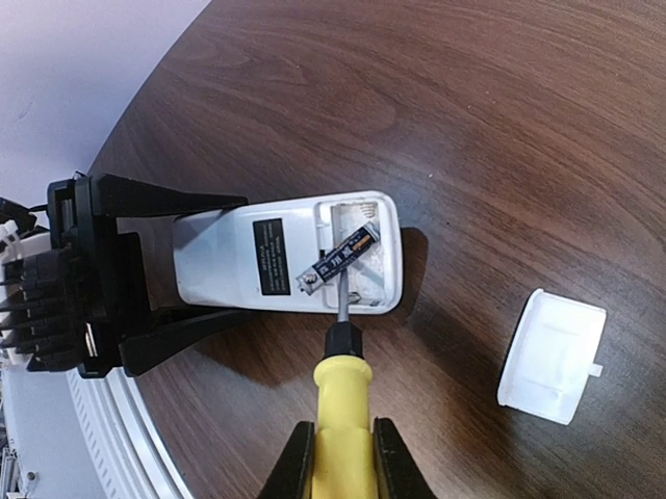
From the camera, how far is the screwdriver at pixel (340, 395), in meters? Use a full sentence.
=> From the lens, the screwdriver at pixel (340, 395) is about 0.095 meters away.
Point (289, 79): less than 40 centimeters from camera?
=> yes
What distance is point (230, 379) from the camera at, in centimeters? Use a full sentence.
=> In camera coordinates, point (230, 379) has a depth of 19.6 centimeters.
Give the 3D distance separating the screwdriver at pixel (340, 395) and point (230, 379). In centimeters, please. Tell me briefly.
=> Straight-line distance, the screwdriver at pixel (340, 395) to point (230, 379): 12.7 centimeters.
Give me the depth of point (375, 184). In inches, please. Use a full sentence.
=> The distance from the camera to point (375, 184) is 7.3 inches.
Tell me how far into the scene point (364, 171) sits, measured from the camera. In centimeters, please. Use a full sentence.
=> In this image, the depth of point (364, 171) is roughly 19.1 centimeters.
